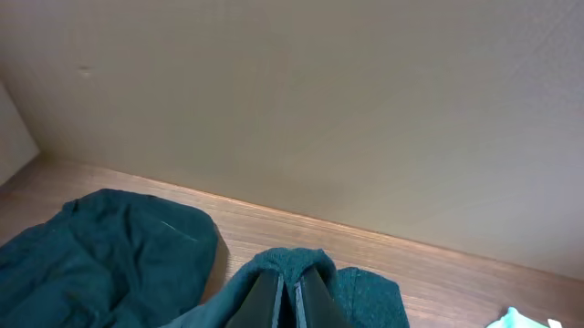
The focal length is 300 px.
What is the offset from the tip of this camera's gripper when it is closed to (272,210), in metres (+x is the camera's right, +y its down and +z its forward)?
(-0.046, 0.077, 0.611)

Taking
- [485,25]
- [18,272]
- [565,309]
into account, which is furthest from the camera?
[565,309]

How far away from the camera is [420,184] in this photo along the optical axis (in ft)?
1.91

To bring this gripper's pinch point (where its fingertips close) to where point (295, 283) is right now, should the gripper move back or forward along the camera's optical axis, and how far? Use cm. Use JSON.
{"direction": "back", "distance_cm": 1.8}

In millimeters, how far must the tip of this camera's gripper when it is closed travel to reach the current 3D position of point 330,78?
396

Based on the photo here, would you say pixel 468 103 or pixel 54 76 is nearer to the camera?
pixel 468 103

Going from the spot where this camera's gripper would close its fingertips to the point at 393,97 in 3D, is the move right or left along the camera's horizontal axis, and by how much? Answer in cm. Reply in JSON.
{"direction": "right", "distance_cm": 15.8}

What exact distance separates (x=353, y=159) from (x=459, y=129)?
183 mm

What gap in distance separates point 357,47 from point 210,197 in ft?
1.55

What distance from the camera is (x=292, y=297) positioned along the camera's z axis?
0.08 meters

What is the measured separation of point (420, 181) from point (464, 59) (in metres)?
0.25

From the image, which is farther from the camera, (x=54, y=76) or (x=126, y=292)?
(x=54, y=76)

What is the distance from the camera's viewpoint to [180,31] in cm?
43.6

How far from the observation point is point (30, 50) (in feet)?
1.65

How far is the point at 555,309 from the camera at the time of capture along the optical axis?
65.8 cm

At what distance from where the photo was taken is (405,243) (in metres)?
0.71

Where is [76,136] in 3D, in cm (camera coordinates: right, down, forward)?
(-47.4, -6.2, 64.3)

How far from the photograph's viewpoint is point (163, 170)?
681 millimetres

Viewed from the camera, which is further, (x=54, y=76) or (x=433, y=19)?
(x=54, y=76)

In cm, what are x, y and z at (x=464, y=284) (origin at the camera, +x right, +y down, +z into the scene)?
(38.8, 27.1, 65.8)

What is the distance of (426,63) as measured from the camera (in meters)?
0.41

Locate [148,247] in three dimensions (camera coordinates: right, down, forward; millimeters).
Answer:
(-242, 140, 494)

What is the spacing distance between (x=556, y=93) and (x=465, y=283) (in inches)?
17.58

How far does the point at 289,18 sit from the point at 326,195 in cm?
37.3

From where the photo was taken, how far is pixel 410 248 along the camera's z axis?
2.303 ft

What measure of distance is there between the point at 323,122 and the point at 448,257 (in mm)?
476

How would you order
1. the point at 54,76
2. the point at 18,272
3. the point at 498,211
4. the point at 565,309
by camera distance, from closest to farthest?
the point at 18,272 < the point at 54,76 < the point at 498,211 < the point at 565,309
